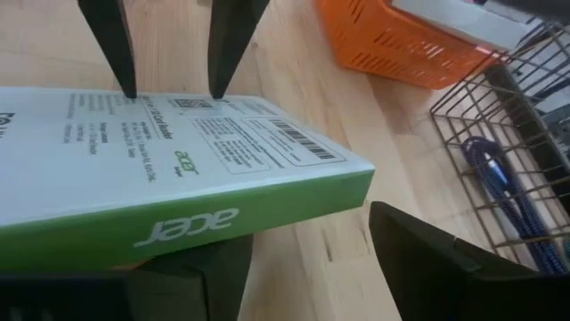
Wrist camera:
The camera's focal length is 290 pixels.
In this image, the depth of the point at (405, 216) is roughly 9.1 cm.
As for the point at (171, 39) and the point at (102, 61), the farther away is the point at (171, 39).
Of the point at (158, 22) and the point at (413, 137), the one nearer the lens is the point at (158, 22).
The range from the camera to the point at (181, 61) is 15.3 cm.
